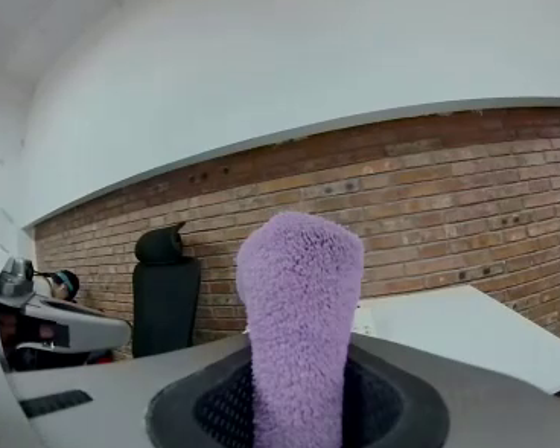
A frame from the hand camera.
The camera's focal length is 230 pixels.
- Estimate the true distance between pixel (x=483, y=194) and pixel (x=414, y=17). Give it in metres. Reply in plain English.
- Pixel (x=483, y=194) and pixel (x=414, y=17) are 0.776m apart.
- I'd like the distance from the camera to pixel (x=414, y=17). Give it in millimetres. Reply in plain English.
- Relative to the camera, pixel (x=414, y=17) sits at a depth of 636mm.
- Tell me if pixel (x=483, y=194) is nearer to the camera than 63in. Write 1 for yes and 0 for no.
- 1
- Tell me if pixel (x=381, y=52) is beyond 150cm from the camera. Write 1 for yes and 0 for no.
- 0
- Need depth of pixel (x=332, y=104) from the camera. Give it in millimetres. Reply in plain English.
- Pixel (x=332, y=104) sits 750mm from the camera.
